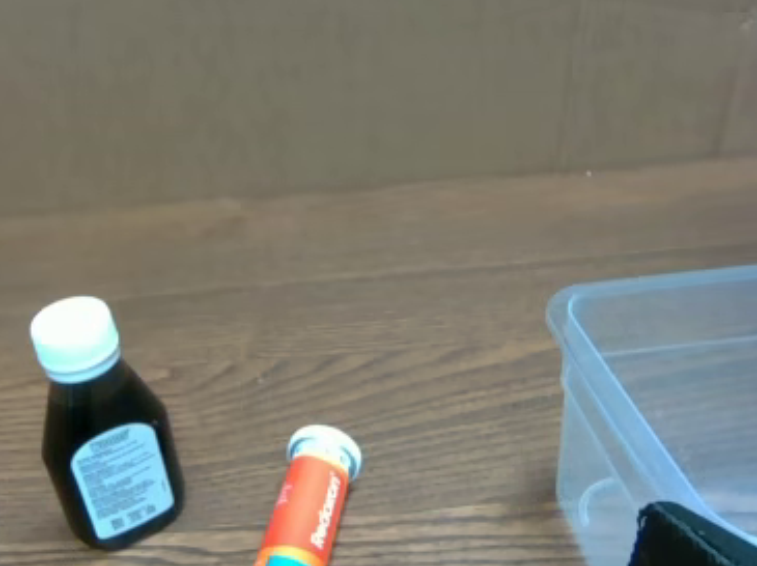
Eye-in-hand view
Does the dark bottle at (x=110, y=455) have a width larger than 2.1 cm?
Yes.

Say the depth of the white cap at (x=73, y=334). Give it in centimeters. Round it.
~25 cm.

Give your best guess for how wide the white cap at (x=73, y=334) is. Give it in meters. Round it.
~0.03 m.

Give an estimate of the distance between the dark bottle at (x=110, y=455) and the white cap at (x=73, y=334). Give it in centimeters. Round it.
~5 cm.

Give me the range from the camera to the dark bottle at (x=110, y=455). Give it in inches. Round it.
~11 in.

